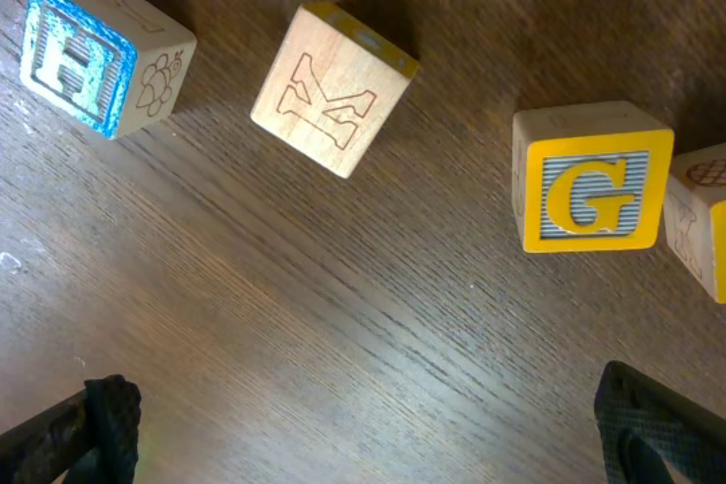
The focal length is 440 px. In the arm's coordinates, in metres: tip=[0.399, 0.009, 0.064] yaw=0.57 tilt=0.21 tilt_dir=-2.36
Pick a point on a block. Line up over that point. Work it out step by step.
Block: pixel (340, 75)
Going straight down, the gripper lands at: (392, 245)
Offset right in the picture ~ -0.011 m
Offset up in the picture ~ 0.061 m
Picture right, in the arm's axes = (cos(yaw), sin(yaw)) = (cos(0.57), sin(0.57)) = (0.842, 0.540)
Picture up, in the arm's axes = (-sin(yaw), cos(yaw)) = (-0.540, 0.842)
Move = offset right * picture right + offset up * picture up = -0.011 * (0.842, 0.540) + 0.061 * (-0.540, 0.842) = (-0.042, 0.045) m
Target = tip + move = (0.399, 0.009) + (-0.042, 0.045) = (0.357, 0.054) m
Length of the move = sqrt((-0.042)**2 + 0.045**2) = 0.062 m
Lined up before moving (within 0.02 m)? 0.062 >= 0.02, so no
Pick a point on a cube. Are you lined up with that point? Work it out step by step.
Cube: pixel (593, 148)
Going straight down, the gripper lands at: (392, 245)
Offset right in the picture ~ 0.048 m
Offset up in the picture ~ 0.047 m
Picture right, in the arm's axes = (cos(yaw), sin(yaw)) = (cos(0.57), sin(0.57)) = (0.842, 0.540)
Picture up, in the arm's axes = (-sin(yaw), cos(yaw)) = (-0.540, 0.842)
Move = offset right * picture right + offset up * picture up = 0.048 * (0.842, 0.540) + 0.047 * (-0.540, 0.842) = (0.015, 0.065) m
Target = tip + move = (0.399, 0.009) + (0.015, 0.065) = (0.414, 0.074) m
Length of the move = sqrt(0.015**2 + 0.065**2) = 0.067 m
Lined up (within 0.02 m)? 0.067 >= 0.02, so no
